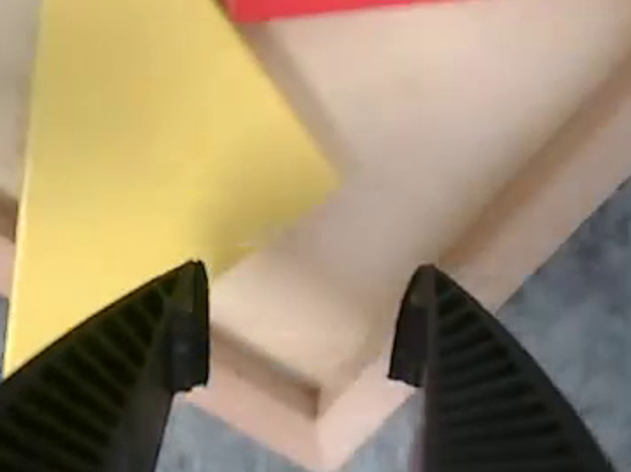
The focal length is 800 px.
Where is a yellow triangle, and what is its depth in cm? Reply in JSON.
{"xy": [168, 154], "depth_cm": 13.7}
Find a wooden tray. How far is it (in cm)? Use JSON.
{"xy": [482, 122], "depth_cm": 13.6}
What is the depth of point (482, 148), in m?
0.138
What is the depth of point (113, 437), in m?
0.094
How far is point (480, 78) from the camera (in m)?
0.134
